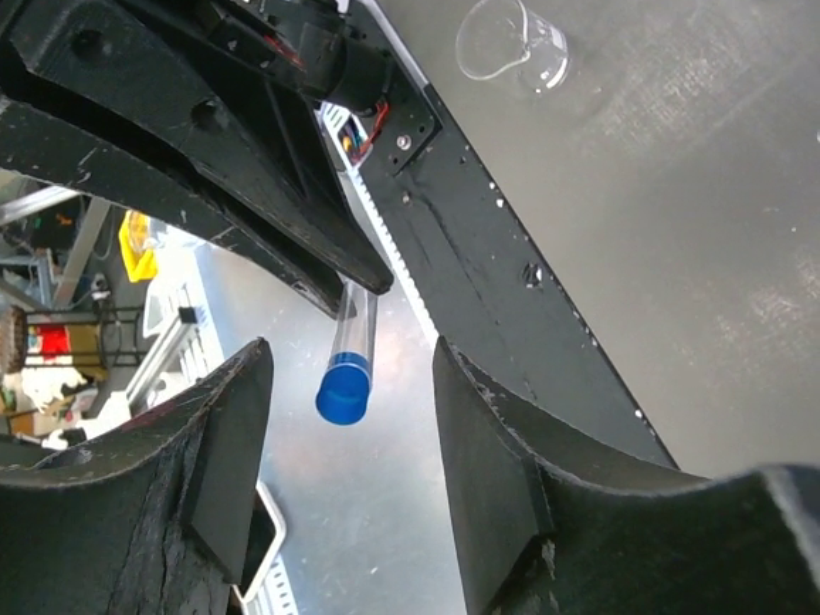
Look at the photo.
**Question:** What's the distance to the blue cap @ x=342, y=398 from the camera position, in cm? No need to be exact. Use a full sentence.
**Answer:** From the lens, the blue cap @ x=342, y=398 is about 13 centimetres away.

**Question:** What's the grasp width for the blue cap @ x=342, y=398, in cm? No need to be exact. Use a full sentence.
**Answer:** Width-wise, the blue cap @ x=342, y=398 comes in at 1 centimetre.

